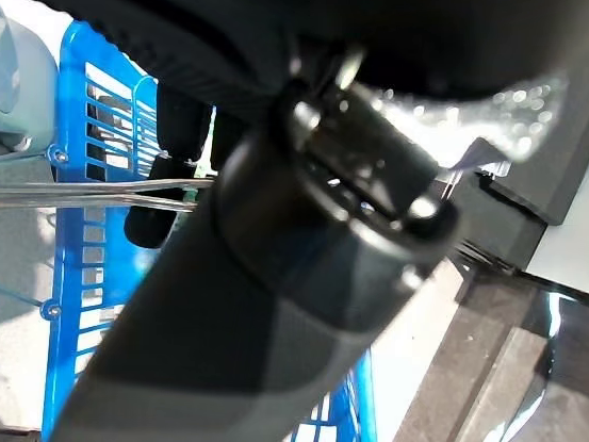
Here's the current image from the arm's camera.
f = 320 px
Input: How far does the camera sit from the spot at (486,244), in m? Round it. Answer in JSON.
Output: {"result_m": 0.56}
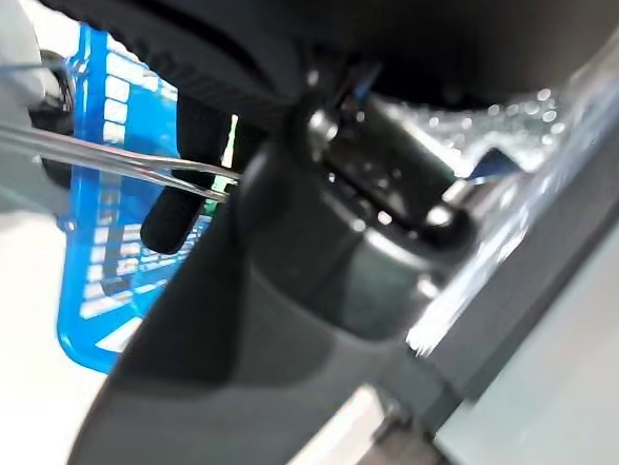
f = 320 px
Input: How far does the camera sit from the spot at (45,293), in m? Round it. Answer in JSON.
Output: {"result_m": 0.44}
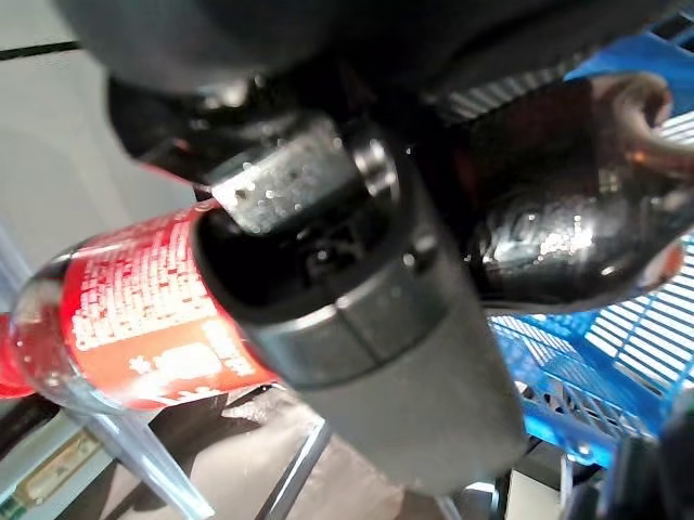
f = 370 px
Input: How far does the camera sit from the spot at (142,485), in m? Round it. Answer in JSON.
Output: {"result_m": 0.49}
